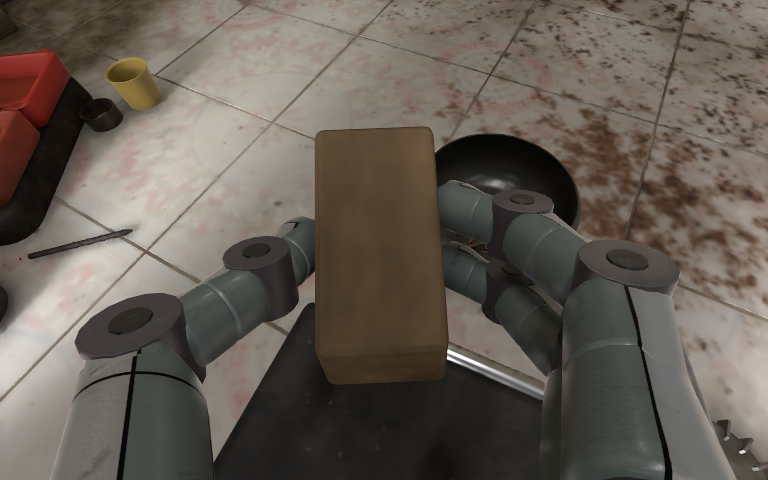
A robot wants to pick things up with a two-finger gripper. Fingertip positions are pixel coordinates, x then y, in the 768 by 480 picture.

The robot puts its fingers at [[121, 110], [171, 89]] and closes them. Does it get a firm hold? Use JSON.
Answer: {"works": false, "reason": "slips"}

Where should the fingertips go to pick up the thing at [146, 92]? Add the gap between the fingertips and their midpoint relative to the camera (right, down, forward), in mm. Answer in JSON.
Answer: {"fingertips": [[111, 95], [159, 74]], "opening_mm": 90, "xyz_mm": [-455, -286, 681]}

